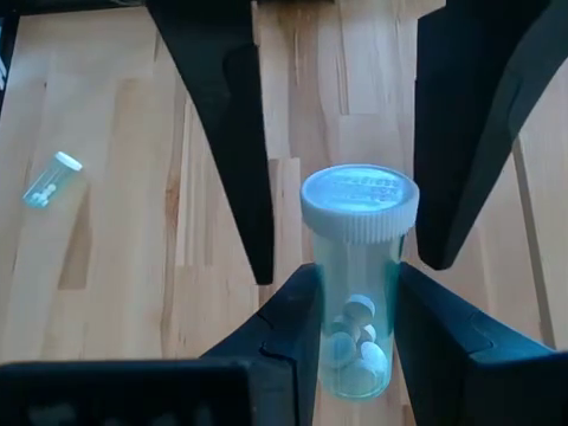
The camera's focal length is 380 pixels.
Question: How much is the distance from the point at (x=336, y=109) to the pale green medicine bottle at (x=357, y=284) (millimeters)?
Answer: ~361mm

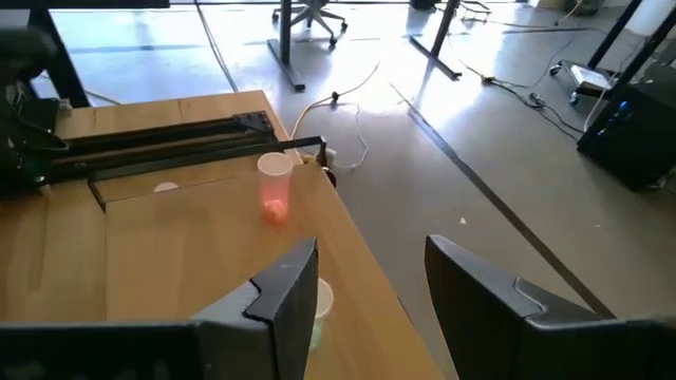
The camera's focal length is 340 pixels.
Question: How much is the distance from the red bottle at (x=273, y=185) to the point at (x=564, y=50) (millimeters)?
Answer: ~4458mm

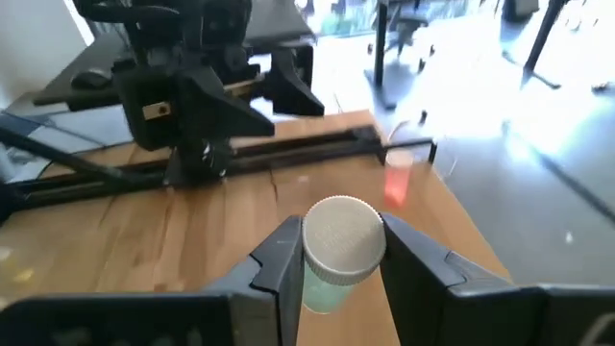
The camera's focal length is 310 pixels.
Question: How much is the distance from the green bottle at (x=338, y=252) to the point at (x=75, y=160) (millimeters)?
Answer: ~642mm

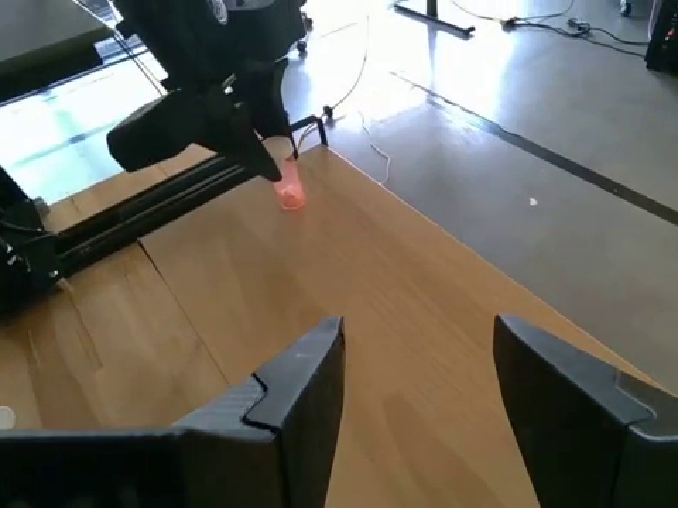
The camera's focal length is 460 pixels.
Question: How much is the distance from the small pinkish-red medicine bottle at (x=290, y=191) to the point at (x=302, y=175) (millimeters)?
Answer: ~41mm

